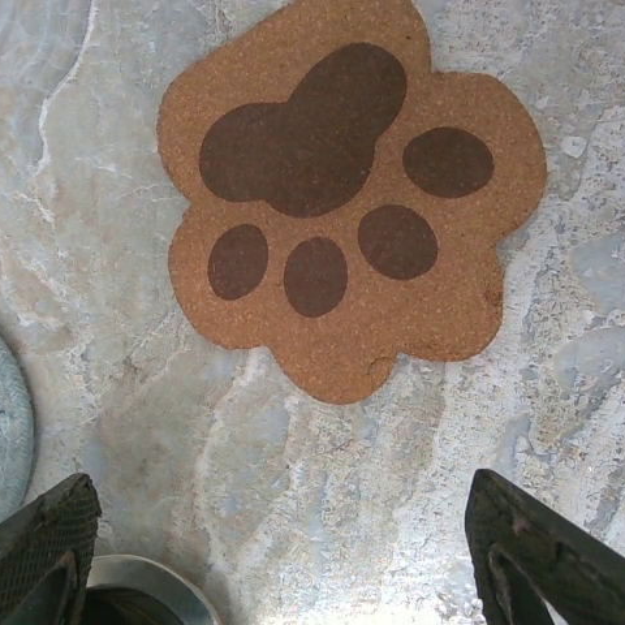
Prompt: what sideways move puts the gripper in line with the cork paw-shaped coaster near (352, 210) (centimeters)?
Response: right 2

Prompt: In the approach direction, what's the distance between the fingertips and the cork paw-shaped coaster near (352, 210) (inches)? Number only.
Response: 3

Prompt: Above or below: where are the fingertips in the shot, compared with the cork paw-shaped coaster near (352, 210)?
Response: below

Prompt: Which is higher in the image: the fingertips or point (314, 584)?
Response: the fingertips

